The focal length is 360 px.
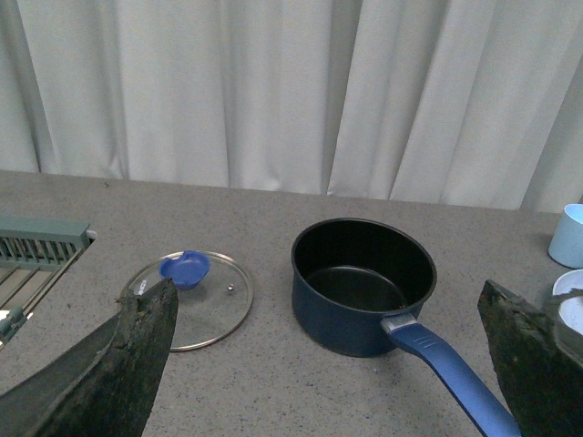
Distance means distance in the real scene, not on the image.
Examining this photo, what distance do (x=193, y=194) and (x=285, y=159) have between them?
19.1cm

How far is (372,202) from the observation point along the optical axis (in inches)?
28.37

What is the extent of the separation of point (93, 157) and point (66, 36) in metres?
0.217

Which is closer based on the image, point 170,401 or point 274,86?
point 170,401

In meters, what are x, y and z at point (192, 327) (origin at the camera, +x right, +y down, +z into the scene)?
(-0.118, 0.124, 0.436)

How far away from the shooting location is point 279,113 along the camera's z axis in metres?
0.649

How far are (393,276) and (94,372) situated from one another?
0.472 metres

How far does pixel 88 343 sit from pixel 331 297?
1.410 feet

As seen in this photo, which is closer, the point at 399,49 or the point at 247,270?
the point at 247,270

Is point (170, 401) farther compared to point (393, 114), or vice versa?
point (393, 114)

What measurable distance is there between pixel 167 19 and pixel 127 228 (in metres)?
0.341

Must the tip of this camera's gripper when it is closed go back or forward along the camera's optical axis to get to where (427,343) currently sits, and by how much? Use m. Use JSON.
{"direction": "forward", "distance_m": 0.221}

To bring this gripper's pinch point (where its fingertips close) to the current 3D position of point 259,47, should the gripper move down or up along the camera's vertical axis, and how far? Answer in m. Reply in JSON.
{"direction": "up", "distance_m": 0.308}

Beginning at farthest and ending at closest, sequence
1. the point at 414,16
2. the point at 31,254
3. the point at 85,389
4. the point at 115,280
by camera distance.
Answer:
the point at 31,254 → the point at 414,16 → the point at 115,280 → the point at 85,389

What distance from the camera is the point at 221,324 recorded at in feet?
1.449

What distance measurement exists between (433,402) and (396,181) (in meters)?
0.428

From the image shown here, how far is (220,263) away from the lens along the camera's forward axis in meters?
0.534

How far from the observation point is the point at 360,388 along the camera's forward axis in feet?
1.259

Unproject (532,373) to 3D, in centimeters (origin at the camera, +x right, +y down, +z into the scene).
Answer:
(5.3, 3.3, 7.9)

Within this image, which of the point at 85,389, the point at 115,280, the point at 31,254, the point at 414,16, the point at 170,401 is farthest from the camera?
the point at 31,254

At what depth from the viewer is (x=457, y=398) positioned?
0.906ft

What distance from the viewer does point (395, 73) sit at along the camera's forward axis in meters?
0.604

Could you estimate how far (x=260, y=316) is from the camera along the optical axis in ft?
1.505

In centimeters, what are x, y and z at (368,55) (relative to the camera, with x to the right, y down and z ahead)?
(12.1, -26.3, 56.6)

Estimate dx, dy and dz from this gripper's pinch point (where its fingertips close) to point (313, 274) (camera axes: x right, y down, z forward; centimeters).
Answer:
(2.2, 5.2, 40.9)

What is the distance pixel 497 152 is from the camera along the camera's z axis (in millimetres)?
663

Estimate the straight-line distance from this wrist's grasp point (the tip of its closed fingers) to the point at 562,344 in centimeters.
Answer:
5.4
